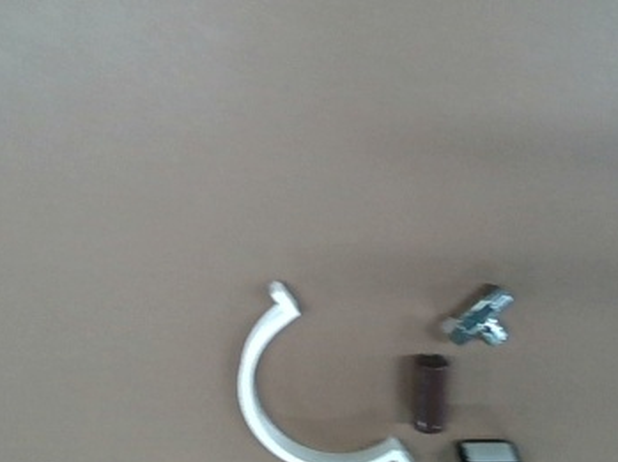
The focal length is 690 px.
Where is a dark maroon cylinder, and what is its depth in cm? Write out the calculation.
Pixel: (432, 369)
Opposite edges: (427, 433), (432, 355)
Span in pixels = √((432 - 427)² + (433 - 355)²) = 78 px
True span ≈ 6.6 cm
Depth = focal length × true span / span in pixels = 690 × 6.6 / 78 = 58.4 cm
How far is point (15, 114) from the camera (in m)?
0.53
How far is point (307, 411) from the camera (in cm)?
59.7
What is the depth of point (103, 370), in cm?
58.7
